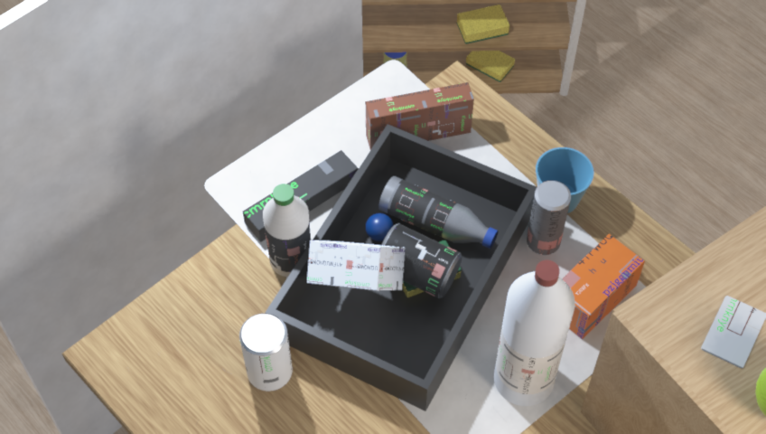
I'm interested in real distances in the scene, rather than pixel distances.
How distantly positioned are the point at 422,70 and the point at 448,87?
1.264m

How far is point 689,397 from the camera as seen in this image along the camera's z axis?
1484mm

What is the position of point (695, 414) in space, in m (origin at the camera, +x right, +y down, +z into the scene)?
(0.373, 0.235, 1.493)

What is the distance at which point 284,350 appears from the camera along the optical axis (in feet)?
5.689

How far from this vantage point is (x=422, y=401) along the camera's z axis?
1773mm

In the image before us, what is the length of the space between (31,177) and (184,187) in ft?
1.253

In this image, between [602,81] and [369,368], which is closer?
[369,368]

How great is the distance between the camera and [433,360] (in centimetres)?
183.5

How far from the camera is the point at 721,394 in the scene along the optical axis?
1485 millimetres

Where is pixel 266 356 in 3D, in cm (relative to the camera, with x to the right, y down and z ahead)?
(-15.9, 19.1, 171.5)

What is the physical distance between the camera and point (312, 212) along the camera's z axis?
6.487ft

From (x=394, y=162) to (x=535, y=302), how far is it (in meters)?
0.513

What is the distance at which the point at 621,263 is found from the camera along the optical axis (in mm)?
1841

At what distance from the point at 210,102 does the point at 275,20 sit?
18.2cm

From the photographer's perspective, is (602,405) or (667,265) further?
(667,265)

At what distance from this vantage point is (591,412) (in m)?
1.763

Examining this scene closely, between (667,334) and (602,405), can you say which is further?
(602,405)
